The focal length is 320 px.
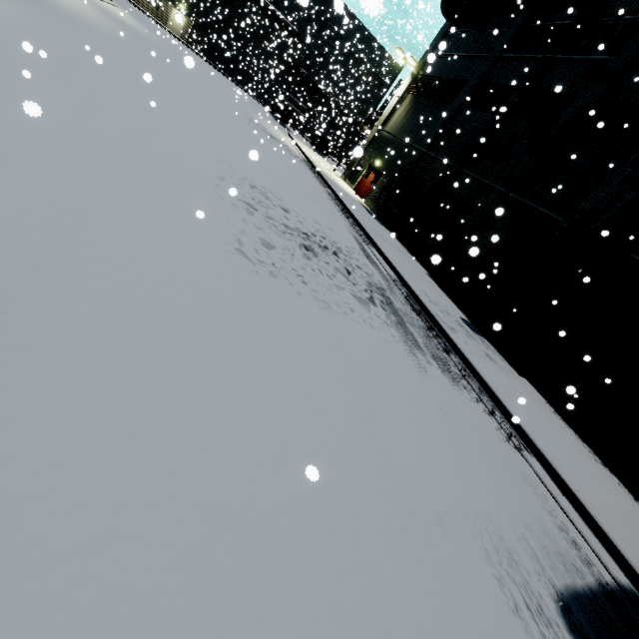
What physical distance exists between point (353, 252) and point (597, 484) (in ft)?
28.6

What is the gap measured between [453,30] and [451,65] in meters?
16.5

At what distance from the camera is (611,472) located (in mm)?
8758

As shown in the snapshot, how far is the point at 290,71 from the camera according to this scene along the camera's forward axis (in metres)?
43.5

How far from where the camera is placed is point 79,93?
6434 millimetres

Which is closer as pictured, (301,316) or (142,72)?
(301,316)

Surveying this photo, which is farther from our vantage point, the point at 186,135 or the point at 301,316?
the point at 186,135

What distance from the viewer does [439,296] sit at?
13344 millimetres

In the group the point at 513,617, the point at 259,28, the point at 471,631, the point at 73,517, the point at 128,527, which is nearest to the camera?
the point at 73,517

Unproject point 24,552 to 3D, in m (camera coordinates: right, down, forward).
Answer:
(-1.44, 1.13, 1.55)

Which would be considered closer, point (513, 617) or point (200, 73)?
point (513, 617)

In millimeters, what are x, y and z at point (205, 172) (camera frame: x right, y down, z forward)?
(-2710, -3491, 7574)

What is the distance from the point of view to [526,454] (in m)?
6.41

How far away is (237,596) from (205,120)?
1438cm

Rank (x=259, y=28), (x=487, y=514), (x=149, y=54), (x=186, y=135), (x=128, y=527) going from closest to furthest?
(x=128, y=527), (x=487, y=514), (x=186, y=135), (x=149, y=54), (x=259, y=28)

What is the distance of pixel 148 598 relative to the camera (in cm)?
169

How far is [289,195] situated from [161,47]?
64.6 feet

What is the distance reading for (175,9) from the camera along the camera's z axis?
3747 cm

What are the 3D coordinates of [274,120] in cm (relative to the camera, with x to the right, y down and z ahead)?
(-510, -2237, 3588)

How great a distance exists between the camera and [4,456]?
1766mm

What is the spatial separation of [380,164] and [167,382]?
25828 mm

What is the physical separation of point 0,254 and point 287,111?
43245 mm

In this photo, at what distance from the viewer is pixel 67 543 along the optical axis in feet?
5.47
